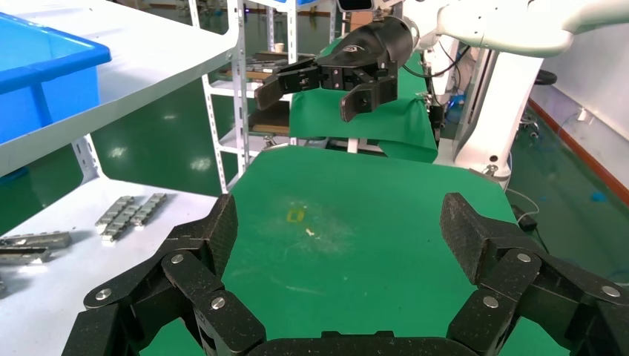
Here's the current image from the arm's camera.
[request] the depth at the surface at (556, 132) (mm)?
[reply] 3201 millimeters
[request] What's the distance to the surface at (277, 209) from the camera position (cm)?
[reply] 63.7 centimeters
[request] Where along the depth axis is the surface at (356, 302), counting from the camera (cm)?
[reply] 47.2 centimeters
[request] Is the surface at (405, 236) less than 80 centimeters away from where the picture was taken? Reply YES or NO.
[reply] YES
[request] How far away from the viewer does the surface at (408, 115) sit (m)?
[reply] 1.331 meters
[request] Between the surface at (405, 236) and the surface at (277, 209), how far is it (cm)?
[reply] 25.0 centimeters
